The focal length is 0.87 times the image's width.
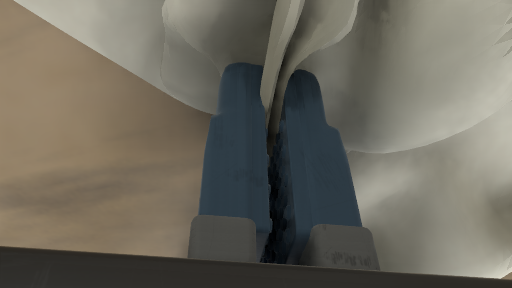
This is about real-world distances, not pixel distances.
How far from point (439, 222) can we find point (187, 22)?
0.10 m

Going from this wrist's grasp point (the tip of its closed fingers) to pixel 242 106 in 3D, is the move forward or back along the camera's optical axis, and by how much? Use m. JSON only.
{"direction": "back", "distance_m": 0.028}

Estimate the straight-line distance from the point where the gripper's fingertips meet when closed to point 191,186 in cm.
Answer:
4.6

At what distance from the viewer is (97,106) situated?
0.13 m

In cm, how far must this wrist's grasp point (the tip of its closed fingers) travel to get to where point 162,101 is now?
3.0

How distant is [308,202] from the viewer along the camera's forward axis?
87 millimetres

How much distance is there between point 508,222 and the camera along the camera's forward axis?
0.15 m

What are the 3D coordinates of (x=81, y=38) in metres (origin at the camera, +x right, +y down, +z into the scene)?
(-0.045, -0.027, 0.115)

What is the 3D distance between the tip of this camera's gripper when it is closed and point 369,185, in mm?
41

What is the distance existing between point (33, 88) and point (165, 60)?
0.04 metres

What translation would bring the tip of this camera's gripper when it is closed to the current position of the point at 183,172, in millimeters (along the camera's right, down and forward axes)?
(-27, 18, 25)

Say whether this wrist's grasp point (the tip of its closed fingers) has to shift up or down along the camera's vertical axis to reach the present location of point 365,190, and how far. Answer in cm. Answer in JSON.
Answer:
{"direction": "down", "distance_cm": 2.2}

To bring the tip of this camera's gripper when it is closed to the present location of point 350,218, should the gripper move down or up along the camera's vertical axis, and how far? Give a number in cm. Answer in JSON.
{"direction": "down", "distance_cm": 2.2}

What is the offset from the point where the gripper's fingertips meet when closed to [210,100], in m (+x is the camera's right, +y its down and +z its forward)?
(-0.015, -0.005, -0.001)

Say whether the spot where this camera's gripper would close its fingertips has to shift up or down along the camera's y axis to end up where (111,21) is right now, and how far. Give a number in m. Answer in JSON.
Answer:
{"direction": "up", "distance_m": 0.022}

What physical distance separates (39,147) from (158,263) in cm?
10.0

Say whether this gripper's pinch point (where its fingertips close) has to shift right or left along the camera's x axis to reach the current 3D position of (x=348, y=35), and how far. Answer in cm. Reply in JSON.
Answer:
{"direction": "right", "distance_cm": 2.2}

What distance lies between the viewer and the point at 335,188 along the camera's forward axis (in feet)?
0.29

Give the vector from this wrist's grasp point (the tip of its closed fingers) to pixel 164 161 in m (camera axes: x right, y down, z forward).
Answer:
(-0.033, 0.014, 0.021)

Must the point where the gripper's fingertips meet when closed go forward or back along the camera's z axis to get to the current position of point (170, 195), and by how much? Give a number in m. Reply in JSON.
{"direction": "forward", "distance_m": 0.034}
